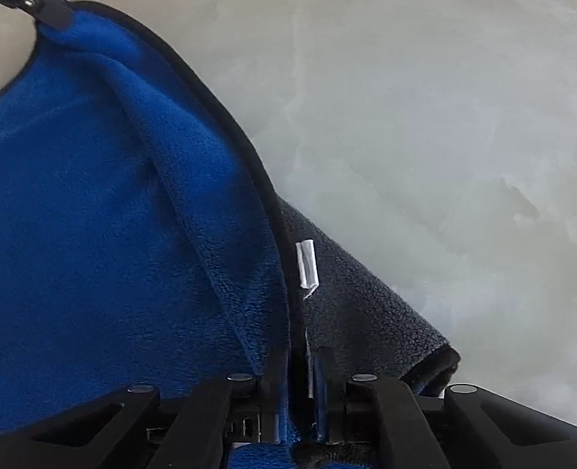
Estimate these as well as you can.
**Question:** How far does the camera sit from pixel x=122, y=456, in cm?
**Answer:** 6.6

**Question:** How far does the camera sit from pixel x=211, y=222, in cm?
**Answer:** 21.9

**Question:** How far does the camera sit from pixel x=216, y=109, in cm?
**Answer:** 23.7

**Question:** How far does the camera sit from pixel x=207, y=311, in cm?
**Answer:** 20.3

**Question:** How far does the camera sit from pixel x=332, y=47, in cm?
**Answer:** 31.3

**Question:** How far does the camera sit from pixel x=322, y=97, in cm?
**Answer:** 28.2

